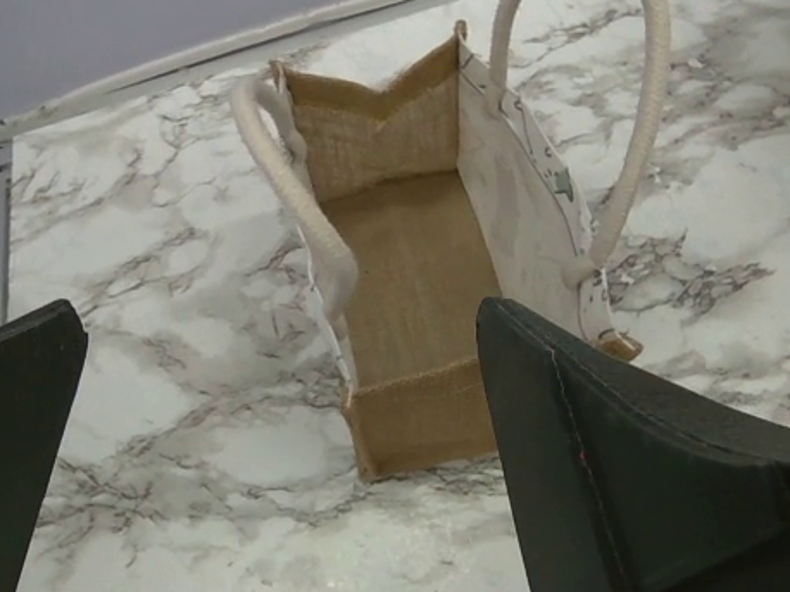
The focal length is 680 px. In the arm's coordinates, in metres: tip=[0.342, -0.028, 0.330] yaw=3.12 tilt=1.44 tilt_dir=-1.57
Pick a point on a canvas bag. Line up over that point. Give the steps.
Canvas bag: at (433, 202)
Where the gripper would land: (396, 528)
Gap right in the image ≈ 0.047 m
Gap up in the image ≈ 0.226 m
Image right, in the arm's axes = (cos(yaw), sin(yaw)) = (cos(3.12), sin(3.12)) = (-1.000, 0.022)
Image up, in the arm's axes = (-sin(yaw), cos(yaw)) = (-0.022, -1.000)
Move = gap right × image right + gap up × image up = 0.047 × (-1.000, 0.022) + 0.226 × (-0.022, -1.000) = (-0.052, -0.225) m
Target = tip + move = (0.342, -0.028) + (-0.052, -0.225) = (0.290, -0.253) m
Length of the move = √((-0.052)² + (-0.225)²) = 0.231 m
Lined up already (within 0.02 m)? 0.231 ≥ 0.02, so no
